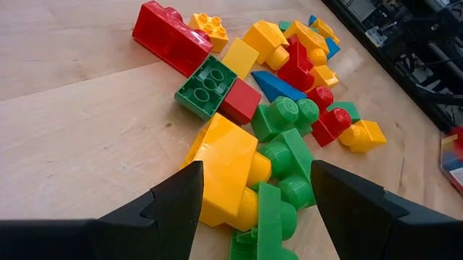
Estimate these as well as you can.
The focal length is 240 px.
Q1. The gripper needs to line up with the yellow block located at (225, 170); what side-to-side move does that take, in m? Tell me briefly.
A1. Just about 0.015 m to the left.

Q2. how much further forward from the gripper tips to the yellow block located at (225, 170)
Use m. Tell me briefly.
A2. Around 0.034 m forward.

